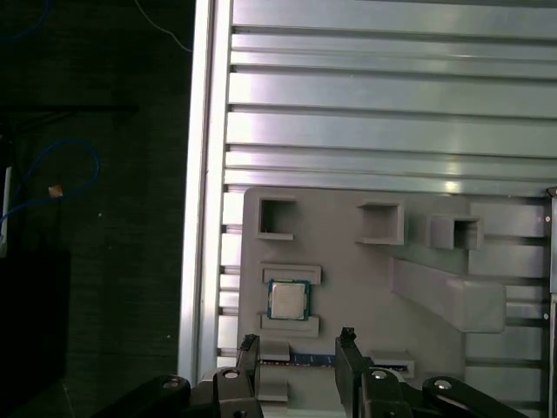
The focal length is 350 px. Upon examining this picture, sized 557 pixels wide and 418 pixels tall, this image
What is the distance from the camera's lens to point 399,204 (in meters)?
0.29

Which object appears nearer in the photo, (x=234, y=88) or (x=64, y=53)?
(x=234, y=88)

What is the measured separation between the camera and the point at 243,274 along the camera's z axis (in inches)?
13.06

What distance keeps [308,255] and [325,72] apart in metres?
0.18

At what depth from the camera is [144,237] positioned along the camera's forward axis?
1.20 metres

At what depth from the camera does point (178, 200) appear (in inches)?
47.21

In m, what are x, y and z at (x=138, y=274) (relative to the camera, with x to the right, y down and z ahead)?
(-0.479, 0.211, 1.191)

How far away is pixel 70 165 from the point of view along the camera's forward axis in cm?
120.8

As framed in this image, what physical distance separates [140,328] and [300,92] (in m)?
1.10

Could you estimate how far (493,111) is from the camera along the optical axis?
1.119ft

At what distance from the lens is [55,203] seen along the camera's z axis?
3.945 ft

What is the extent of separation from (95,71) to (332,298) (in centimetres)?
127.9

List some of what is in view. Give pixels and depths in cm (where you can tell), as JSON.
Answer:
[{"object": "grey moulded plastic tray", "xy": [348, 279], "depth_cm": 33.0}, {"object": "looped blue cable", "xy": [98, 165]}]

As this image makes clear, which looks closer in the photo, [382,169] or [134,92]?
[382,169]

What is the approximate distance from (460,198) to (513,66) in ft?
0.48

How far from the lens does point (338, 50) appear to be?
34.5 cm

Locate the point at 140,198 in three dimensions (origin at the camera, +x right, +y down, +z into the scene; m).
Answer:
(-0.477, -0.055, 1.201)
